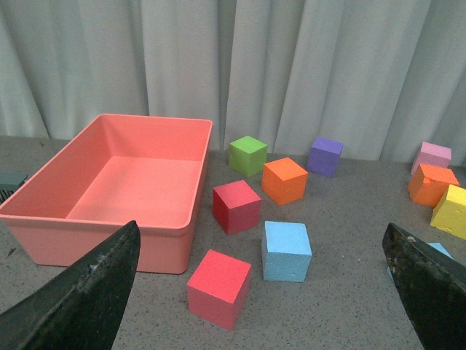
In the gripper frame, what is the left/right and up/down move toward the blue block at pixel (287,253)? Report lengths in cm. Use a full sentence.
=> To point right at the blue block at pixel (287,253), I need to shift 6.3 cm to the right and 20.6 cm down.
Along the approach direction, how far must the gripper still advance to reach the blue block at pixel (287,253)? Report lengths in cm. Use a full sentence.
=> The approach depth from the fingertips to the blue block at pixel (287,253) is about 20.5 cm.
